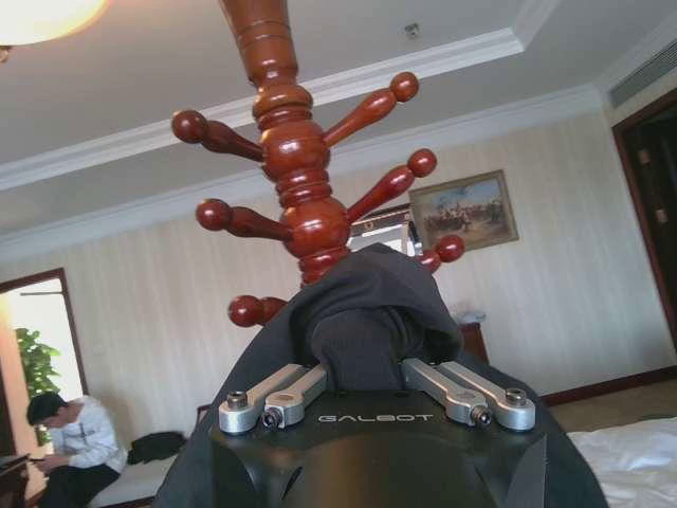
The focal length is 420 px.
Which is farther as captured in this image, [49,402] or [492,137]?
[492,137]

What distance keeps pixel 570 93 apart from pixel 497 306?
191.3 cm

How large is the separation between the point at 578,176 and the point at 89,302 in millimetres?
4369

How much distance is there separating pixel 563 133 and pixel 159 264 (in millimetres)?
3655

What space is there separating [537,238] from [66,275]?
4127 millimetres

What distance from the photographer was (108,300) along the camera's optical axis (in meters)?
3.663

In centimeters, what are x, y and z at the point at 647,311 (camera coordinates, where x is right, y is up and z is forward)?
(252.5, -42.9, 341.2)

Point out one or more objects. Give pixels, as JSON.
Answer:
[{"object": "black cloth", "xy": [365, 319]}]

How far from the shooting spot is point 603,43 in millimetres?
2774

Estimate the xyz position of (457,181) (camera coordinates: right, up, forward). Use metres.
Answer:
(0.983, 0.661, 3.530)

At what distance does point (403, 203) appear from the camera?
3.530 metres

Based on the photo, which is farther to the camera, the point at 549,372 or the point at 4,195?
the point at 549,372

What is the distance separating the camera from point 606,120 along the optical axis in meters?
3.485

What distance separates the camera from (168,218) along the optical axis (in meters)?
3.664

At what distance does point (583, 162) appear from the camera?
349.4cm

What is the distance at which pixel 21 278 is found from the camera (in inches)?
145.92

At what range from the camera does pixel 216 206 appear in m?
0.357
